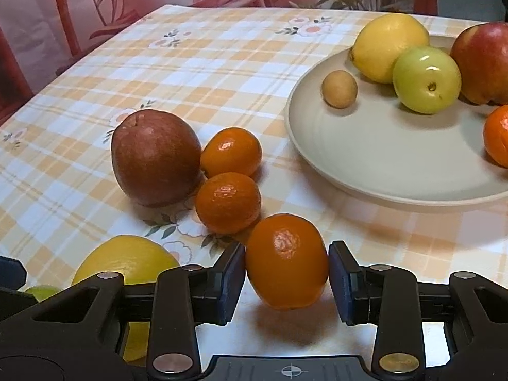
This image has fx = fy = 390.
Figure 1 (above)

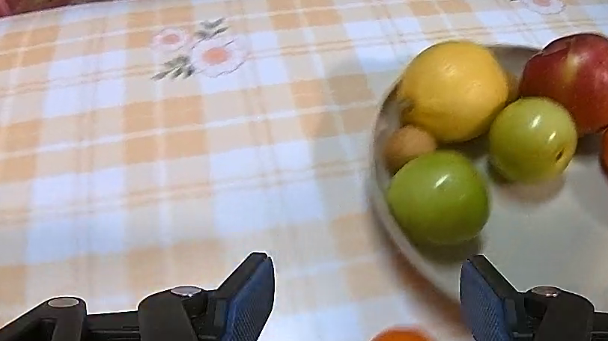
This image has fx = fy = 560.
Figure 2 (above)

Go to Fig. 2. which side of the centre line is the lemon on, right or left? Right
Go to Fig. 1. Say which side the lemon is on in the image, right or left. Left
